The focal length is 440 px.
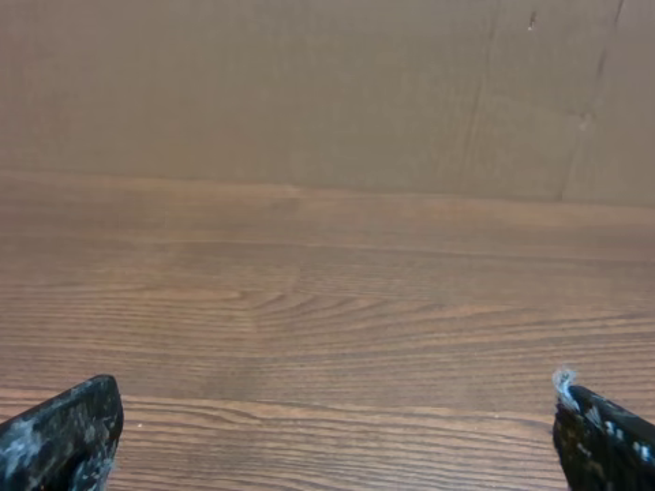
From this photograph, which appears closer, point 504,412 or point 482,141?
point 504,412

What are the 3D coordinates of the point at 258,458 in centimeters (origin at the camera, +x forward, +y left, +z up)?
(26.5, 4.1, -12.7)

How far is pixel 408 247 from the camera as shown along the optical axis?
0.486 m

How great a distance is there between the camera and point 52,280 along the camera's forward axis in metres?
0.416

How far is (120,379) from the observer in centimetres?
31.6

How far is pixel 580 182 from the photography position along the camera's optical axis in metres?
0.601

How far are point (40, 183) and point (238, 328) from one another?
42.0 cm

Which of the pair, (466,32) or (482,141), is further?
(482,141)

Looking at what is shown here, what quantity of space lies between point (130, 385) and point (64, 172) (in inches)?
17.51

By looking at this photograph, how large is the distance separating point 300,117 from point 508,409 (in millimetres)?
428

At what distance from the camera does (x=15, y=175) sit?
0.624 meters

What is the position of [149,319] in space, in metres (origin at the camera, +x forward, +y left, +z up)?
(0.372, 0.147, -0.061)

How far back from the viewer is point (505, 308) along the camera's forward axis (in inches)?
15.59

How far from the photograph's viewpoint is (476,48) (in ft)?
1.745

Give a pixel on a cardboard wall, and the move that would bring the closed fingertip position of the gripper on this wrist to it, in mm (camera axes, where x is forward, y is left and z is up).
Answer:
[317, 82], offset (465, 15, 240)

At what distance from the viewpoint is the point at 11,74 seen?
1.889ft

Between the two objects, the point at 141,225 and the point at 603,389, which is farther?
the point at 141,225

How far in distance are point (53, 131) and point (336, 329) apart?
498 millimetres
